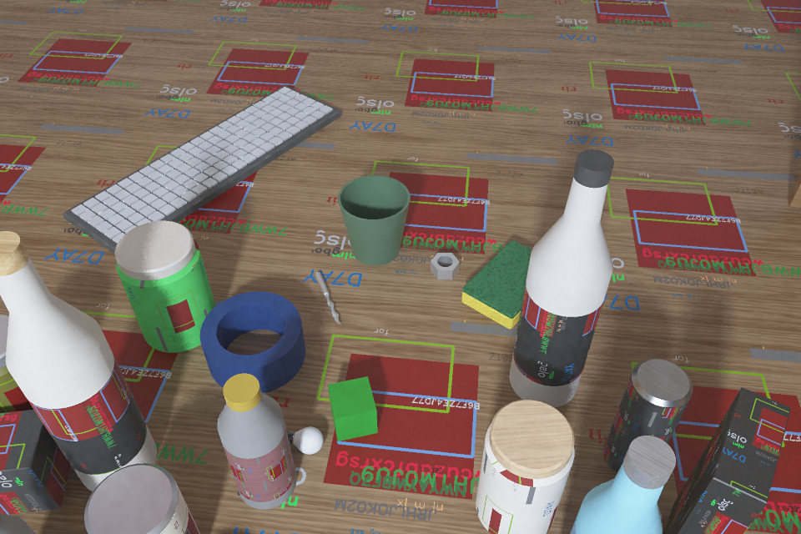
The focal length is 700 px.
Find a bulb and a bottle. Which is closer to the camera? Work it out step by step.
Bulb: pixel (306, 440), depth: about 70.1 cm
Bottle: pixel (256, 444), depth: about 59.8 cm
Compare the depths: 59.8 < 70.1
Closer: bottle
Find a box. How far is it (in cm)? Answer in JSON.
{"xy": [732, 470], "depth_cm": 49.0}
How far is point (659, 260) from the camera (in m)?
0.918
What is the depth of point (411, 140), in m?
1.113
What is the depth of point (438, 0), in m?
1.475
